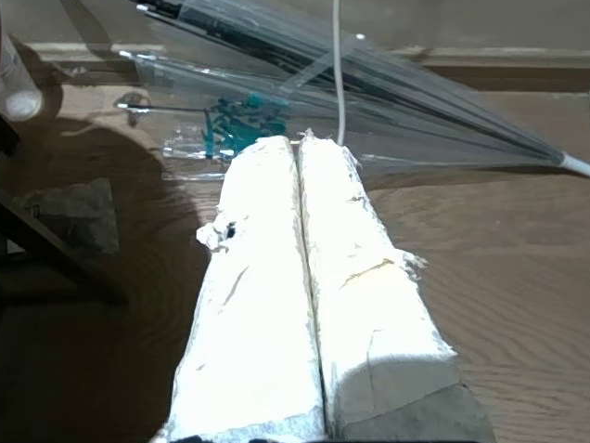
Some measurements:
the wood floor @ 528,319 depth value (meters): 0.75
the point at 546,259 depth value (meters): 0.77
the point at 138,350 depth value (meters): 0.73
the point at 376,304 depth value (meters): 0.08
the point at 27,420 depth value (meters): 0.70
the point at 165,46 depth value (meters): 0.72
